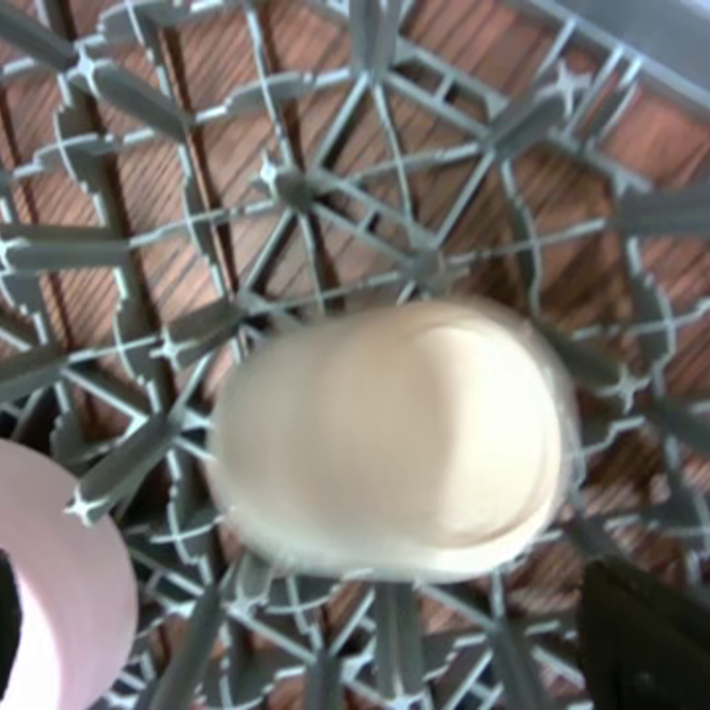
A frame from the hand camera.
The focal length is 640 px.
<question>What's the forward offset of the grey plastic dish rack near (462,659) from the fingertips along the tool axis?</question>
<answer>around 11.5 cm</answer>
<question>Relative to the gripper's current aim, how far over and up or down is the grey plastic dish rack near (462,659)?</question>
<answer>right by 6.8 cm, then down by 15.3 cm</answer>
